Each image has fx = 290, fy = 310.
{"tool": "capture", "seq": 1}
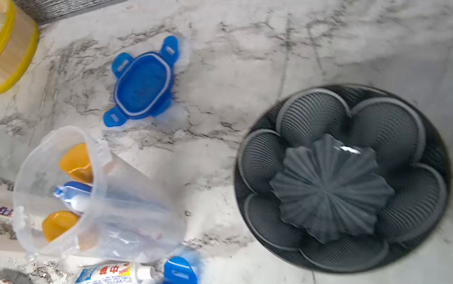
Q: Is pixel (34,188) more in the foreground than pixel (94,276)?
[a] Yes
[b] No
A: a
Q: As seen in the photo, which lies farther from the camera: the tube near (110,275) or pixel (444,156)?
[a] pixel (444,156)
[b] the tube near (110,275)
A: b
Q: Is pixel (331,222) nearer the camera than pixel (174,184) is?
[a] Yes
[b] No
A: a
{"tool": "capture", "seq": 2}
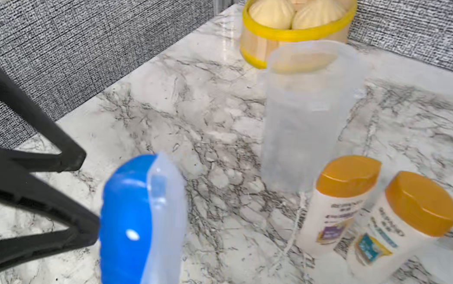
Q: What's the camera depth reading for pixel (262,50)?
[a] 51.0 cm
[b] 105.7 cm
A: a
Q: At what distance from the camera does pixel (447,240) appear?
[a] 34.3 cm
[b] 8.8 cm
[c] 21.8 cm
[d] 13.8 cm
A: a
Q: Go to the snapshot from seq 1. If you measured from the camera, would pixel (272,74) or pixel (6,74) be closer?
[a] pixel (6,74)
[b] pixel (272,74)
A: b
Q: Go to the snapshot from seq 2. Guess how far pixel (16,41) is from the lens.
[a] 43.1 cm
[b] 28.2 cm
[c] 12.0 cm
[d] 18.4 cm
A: a
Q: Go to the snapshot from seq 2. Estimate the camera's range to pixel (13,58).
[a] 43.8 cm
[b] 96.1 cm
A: a
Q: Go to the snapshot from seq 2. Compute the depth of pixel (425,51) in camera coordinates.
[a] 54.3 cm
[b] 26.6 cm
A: a
